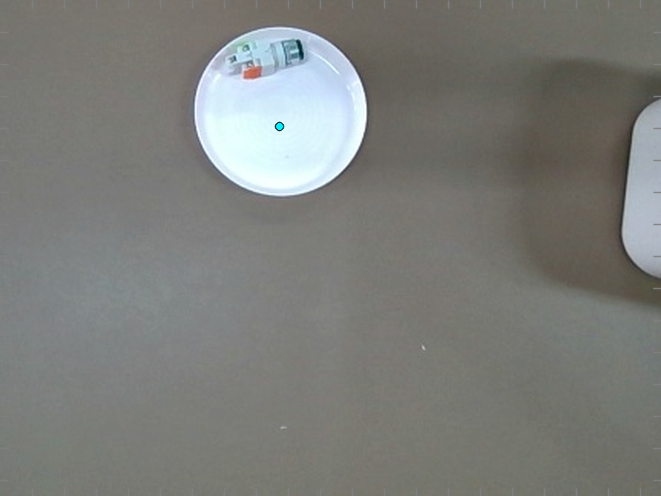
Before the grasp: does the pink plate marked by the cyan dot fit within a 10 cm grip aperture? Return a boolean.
false
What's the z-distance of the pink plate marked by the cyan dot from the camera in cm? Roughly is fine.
65 cm
